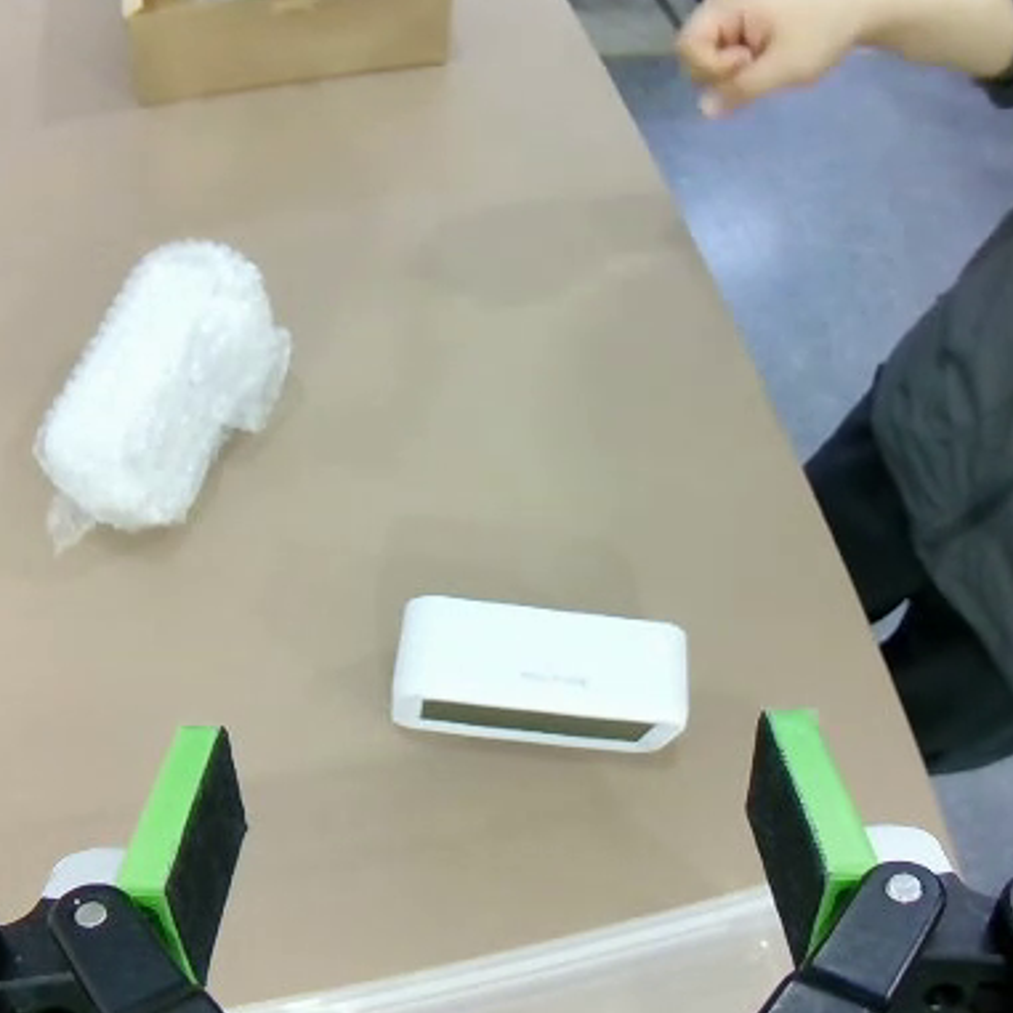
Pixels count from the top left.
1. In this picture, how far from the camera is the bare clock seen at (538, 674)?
~16.7 in
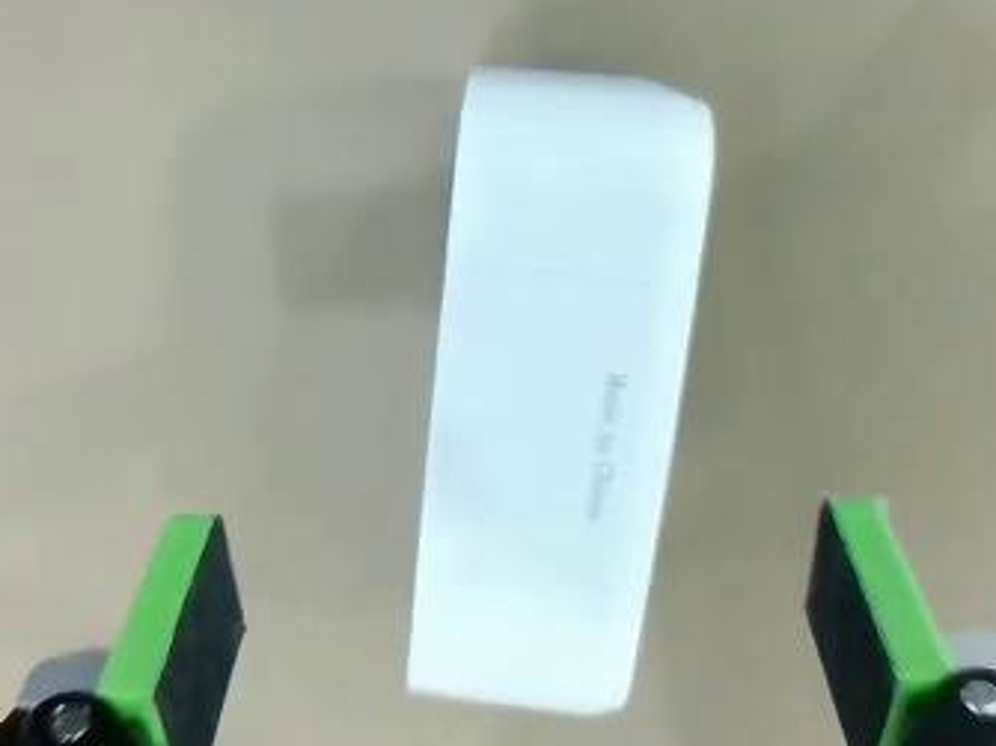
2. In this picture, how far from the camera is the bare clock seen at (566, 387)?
~7.8 in
